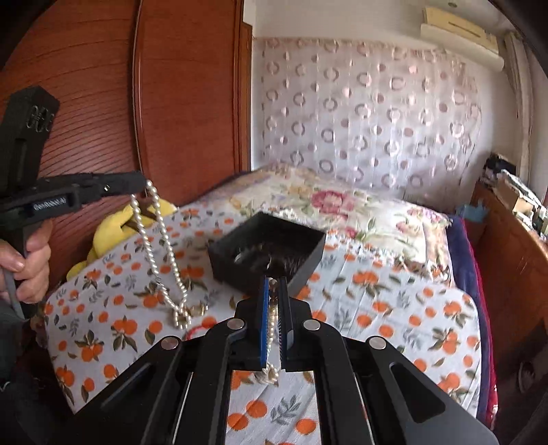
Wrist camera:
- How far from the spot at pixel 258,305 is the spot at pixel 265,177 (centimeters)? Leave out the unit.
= 130.4
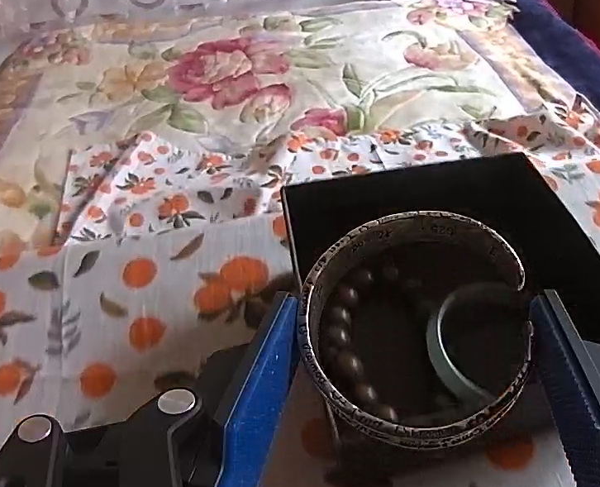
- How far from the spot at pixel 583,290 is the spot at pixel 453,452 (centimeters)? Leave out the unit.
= 9.2
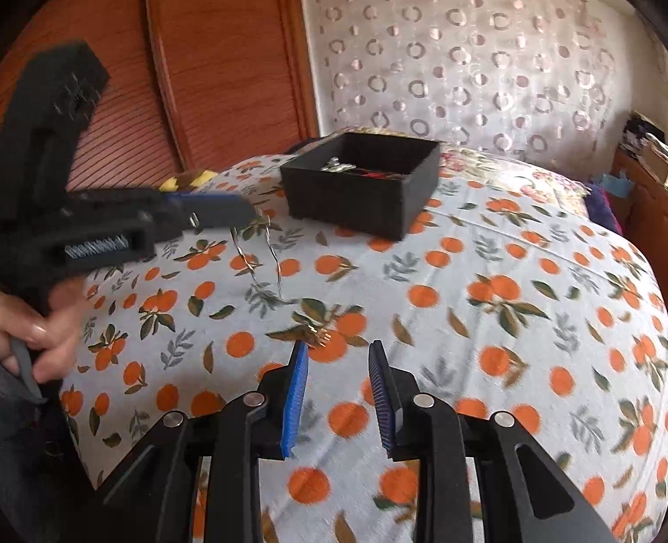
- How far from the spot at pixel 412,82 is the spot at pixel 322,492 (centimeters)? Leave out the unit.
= 221.5
